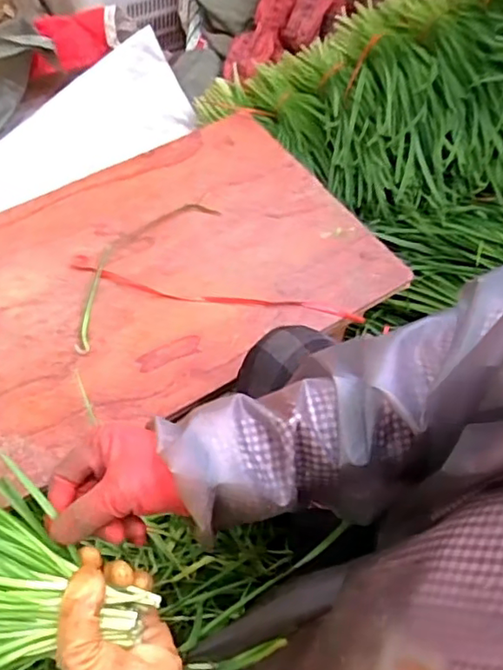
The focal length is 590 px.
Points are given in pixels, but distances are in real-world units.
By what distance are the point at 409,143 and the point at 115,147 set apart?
66.0cm

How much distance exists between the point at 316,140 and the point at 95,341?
2.400ft

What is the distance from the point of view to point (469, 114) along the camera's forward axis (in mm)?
1113

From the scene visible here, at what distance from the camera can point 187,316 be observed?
73.6cm

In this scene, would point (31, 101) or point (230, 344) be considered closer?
point (230, 344)

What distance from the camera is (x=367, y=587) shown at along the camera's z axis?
361 millimetres

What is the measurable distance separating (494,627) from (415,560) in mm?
77

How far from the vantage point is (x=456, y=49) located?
47.17 inches

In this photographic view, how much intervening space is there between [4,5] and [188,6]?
1.839ft

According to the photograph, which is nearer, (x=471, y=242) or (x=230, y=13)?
(x=471, y=242)

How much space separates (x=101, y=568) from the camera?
0.379m

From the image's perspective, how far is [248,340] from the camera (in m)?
0.720

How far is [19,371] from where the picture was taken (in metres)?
0.666

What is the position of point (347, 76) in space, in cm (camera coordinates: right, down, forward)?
(18.5, -50.0, 130.1)

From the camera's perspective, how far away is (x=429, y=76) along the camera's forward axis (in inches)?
46.06

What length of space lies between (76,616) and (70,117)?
4.091 ft

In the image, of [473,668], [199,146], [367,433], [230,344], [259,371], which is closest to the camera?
[473,668]

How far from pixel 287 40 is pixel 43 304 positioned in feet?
3.522

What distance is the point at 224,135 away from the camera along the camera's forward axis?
935 mm

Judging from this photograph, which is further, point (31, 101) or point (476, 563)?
point (31, 101)

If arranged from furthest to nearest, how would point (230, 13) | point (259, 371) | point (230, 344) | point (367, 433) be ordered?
1. point (230, 13)
2. point (230, 344)
3. point (259, 371)
4. point (367, 433)

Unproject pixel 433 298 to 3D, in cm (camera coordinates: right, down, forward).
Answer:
(30.9, -5.5, 107.2)

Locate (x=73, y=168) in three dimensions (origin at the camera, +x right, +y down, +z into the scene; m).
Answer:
(-0.415, -0.374, 1.418)
